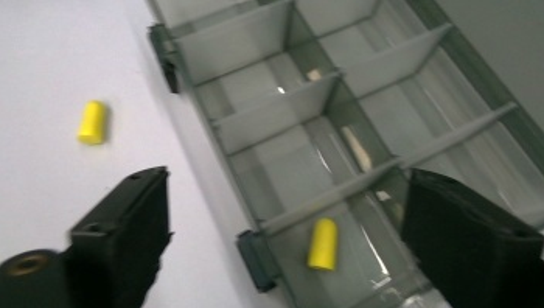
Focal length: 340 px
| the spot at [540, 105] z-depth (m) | 0.203 |
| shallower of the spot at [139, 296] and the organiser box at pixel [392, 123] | spot at [139, 296] |
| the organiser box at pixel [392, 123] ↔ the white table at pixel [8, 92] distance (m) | 0.229 |
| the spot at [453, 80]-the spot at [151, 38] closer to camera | spot at [151, 38] |
